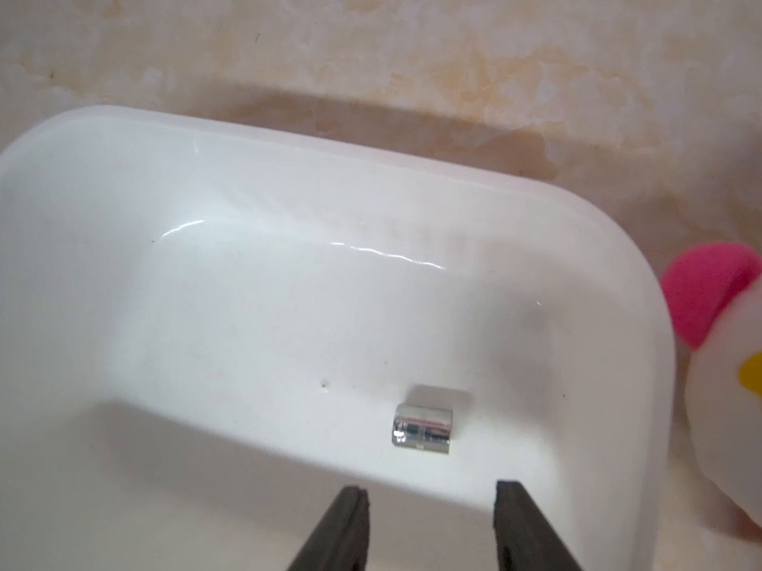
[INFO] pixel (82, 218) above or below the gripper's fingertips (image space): above
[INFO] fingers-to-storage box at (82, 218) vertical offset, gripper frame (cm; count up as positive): +5
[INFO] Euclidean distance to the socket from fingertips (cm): 6
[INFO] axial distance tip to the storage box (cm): 10
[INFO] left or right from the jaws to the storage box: left
